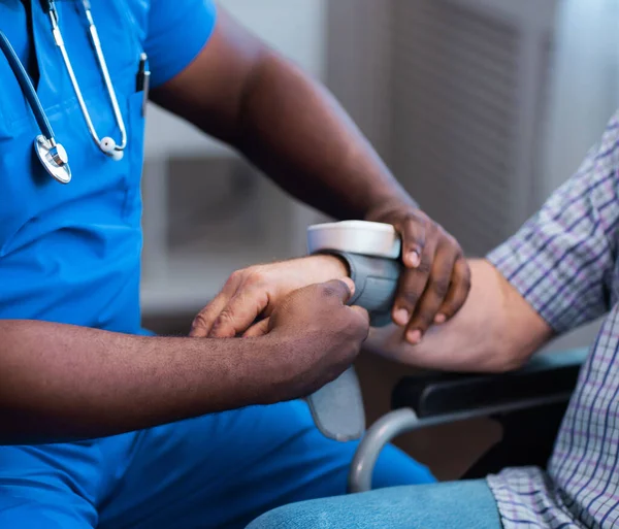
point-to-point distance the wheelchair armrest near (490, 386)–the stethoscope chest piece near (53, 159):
0.45m.
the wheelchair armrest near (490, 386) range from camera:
1.30m.
